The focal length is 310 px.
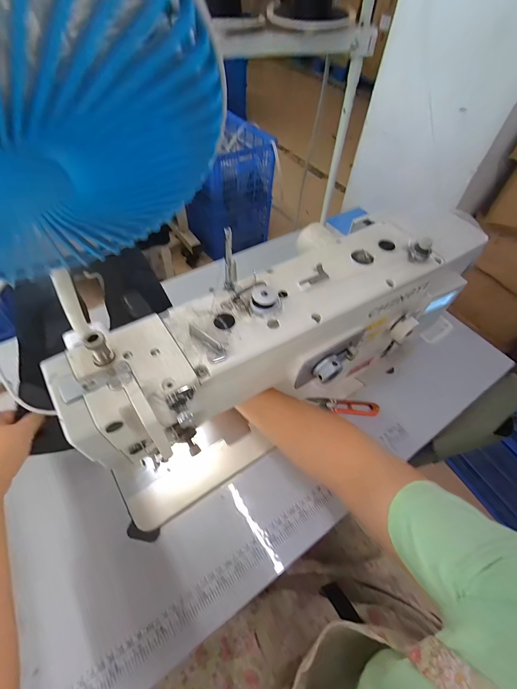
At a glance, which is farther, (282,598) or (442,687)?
(282,598)

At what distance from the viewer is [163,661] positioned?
1.077 ft

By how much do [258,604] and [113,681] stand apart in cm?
25.3

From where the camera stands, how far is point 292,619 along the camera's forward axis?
47.1cm

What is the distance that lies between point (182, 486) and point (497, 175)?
1418 mm

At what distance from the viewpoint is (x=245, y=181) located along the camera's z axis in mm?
1592

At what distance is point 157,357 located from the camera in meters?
0.280

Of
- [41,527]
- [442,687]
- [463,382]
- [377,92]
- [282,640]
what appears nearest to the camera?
[442,687]

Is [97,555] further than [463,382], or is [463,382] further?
[463,382]

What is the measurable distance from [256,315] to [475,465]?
124.8 centimetres

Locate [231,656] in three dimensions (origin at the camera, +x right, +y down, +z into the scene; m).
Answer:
(-0.041, 0.463, 0.464)

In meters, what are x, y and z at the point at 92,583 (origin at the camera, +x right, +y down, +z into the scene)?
(-0.192, 0.278, 0.363)

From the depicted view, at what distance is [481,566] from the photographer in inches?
8.91

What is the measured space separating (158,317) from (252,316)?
92mm

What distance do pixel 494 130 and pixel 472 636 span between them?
4.039ft

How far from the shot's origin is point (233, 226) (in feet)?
5.744

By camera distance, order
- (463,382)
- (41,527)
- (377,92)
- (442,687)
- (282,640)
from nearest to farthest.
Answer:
(442,687)
(41,527)
(282,640)
(463,382)
(377,92)

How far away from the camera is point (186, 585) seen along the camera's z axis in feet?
1.198

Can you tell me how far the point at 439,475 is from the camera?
1259 millimetres

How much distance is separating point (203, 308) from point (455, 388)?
2.196 ft

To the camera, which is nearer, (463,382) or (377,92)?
(463,382)

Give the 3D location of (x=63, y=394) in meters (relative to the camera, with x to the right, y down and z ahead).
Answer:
(-0.158, 0.040, 0.252)

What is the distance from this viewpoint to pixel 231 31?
431 mm
